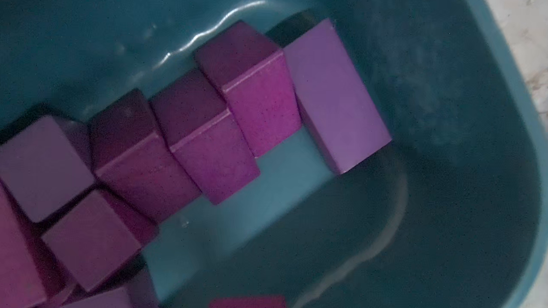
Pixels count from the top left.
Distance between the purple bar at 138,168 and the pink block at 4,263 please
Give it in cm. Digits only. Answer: 6.1
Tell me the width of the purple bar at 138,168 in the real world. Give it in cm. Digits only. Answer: 2.8
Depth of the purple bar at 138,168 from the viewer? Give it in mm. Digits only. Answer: 119
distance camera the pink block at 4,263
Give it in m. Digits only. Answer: 0.113
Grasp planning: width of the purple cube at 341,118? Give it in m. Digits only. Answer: 0.029
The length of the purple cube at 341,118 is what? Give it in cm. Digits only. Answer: 5.8
